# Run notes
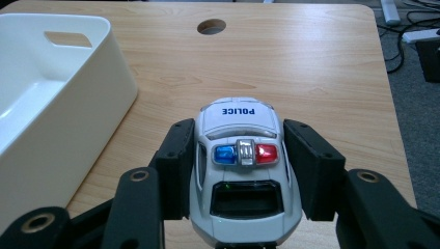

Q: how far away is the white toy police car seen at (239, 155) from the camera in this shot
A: around 7.9 cm
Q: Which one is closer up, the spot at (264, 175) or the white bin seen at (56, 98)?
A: the spot at (264, 175)
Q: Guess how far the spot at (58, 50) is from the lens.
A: around 29.8 cm
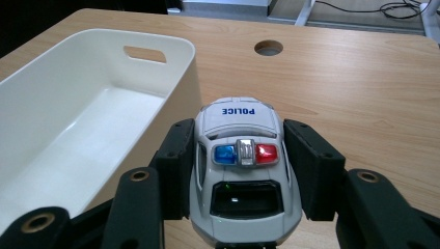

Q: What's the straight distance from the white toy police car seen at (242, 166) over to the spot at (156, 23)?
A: around 51.4 cm
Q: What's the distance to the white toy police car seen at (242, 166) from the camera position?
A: around 8.0 cm
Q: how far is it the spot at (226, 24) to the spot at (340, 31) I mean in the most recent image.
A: around 21.6 cm
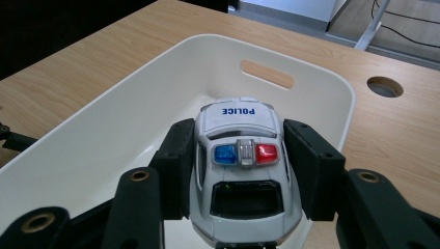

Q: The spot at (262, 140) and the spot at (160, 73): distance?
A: around 20.3 cm
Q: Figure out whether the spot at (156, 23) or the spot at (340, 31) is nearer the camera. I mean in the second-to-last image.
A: the spot at (340, 31)
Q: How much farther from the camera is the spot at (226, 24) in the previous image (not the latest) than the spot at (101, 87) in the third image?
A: 10.1 cm
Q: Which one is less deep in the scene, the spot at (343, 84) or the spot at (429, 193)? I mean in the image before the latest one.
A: the spot at (429, 193)
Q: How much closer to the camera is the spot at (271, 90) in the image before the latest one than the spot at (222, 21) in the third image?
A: 17.2 cm
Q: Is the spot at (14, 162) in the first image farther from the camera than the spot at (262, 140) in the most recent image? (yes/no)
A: yes
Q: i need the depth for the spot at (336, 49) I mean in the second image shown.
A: around 37.0 cm
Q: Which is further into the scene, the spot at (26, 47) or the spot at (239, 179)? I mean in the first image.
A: the spot at (26, 47)
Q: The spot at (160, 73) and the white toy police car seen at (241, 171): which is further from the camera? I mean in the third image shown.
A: the spot at (160, 73)
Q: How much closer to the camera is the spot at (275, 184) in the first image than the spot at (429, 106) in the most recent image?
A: 23.5 cm
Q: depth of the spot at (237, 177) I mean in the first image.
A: around 7.9 cm
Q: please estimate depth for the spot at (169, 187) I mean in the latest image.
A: around 7.5 cm
